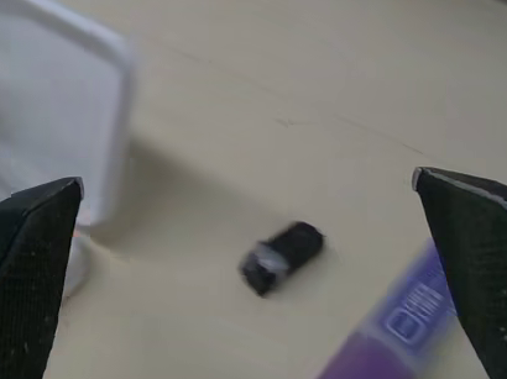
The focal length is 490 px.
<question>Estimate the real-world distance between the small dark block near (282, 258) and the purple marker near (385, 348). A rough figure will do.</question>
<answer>Roughly 5 cm</answer>
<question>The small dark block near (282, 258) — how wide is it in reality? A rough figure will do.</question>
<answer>Roughly 2 cm</answer>
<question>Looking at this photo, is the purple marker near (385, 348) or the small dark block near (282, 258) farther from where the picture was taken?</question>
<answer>The small dark block</answer>
